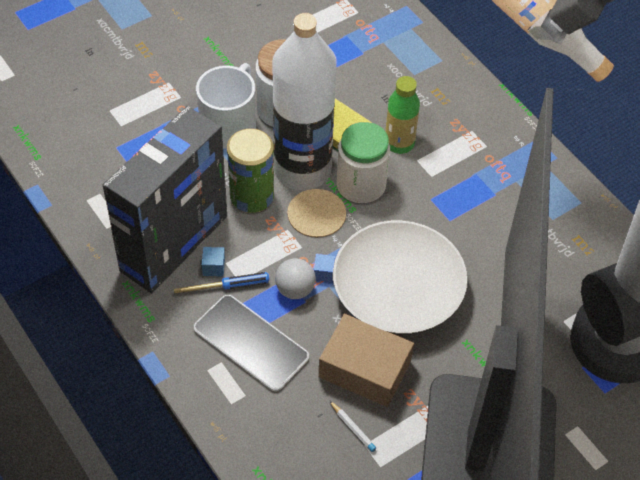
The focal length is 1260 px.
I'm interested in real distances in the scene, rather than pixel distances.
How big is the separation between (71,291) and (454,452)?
1360 mm

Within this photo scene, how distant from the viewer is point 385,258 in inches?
71.45

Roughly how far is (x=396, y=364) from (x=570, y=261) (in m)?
0.34

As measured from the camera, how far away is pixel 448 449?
1.64 metres

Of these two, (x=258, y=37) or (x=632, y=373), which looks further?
(x=258, y=37)

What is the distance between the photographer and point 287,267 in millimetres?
1744

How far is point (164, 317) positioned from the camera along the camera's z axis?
175.7cm

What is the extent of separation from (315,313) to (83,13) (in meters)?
0.69

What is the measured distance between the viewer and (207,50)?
80.58 inches

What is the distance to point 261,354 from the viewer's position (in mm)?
1717

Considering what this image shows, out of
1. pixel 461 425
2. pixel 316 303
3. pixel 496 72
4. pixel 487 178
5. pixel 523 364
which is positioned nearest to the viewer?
pixel 523 364

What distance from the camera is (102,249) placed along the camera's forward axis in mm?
1819

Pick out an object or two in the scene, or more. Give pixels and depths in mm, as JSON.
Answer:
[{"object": "ball", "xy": [295, 278], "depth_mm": 1736}, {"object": "phone", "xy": [251, 342], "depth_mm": 1727}]

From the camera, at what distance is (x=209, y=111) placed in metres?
1.87

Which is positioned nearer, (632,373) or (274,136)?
(632,373)

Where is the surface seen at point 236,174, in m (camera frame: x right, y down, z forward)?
(-0.119, -0.093, 1.792)

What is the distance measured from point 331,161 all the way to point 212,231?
20.9 centimetres

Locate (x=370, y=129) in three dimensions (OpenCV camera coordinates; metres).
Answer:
(0.073, -0.159, 1.816)
